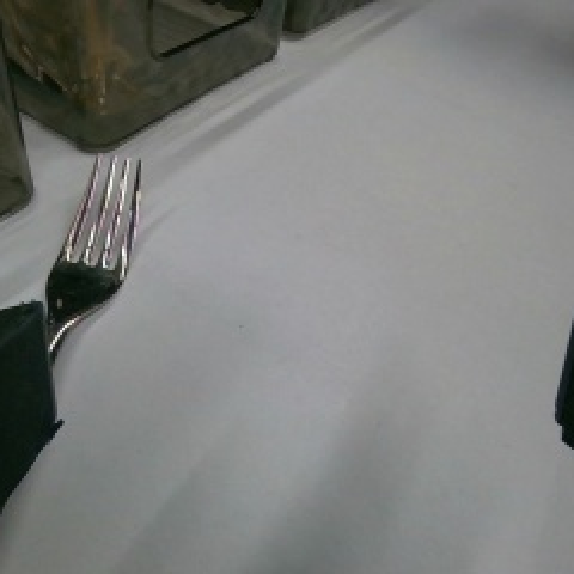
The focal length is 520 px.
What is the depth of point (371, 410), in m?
0.160
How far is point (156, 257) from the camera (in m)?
0.188
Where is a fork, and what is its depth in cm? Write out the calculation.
Position in the image: (87, 276)
Endpoints: (63, 247), (125, 272)
Size in pixels = sqrt((125 - 63)**2 + (272 - 247)**2) = 67 px
Real size ~ 2.4 cm
Depth = focal length * real size / size in pixels = 520 * 2.4 / 67 = 18.6 cm
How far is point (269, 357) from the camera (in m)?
0.167
